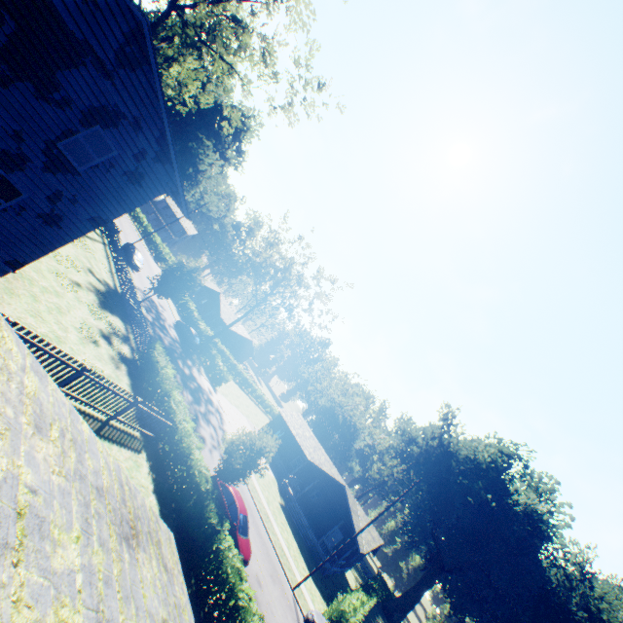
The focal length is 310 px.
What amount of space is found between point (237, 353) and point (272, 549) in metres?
45.9

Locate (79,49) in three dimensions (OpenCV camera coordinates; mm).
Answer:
(-7418, -8382, 9953)

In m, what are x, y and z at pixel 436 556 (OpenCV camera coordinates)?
(22.00, 43.05, 54.78)

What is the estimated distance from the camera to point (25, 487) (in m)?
1.75

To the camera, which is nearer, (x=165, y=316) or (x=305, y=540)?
(x=305, y=540)

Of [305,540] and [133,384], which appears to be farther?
[305,540]

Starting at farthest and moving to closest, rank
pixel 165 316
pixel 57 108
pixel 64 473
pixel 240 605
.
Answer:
pixel 165 316, pixel 240 605, pixel 57 108, pixel 64 473

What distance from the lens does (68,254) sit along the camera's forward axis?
21.9 meters

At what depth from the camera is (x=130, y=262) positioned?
3612 cm

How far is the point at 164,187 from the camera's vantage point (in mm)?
13555

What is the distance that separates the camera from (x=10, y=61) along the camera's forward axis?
9.37m

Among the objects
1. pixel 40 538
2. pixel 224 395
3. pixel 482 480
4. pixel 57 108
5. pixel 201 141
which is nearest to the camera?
pixel 40 538

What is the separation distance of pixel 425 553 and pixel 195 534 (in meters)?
68.9

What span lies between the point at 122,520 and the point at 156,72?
1345 centimetres

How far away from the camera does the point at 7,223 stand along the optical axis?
37.6 ft

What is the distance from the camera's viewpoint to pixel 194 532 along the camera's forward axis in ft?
44.9

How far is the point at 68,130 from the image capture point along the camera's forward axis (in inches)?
430

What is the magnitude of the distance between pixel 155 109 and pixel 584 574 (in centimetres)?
8225

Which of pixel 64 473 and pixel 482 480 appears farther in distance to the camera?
pixel 482 480

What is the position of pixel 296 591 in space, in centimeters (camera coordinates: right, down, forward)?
(-108, 1996, 2222)

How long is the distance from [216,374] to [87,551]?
1552 inches

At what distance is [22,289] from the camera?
47.1ft

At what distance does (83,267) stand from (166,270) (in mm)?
7431
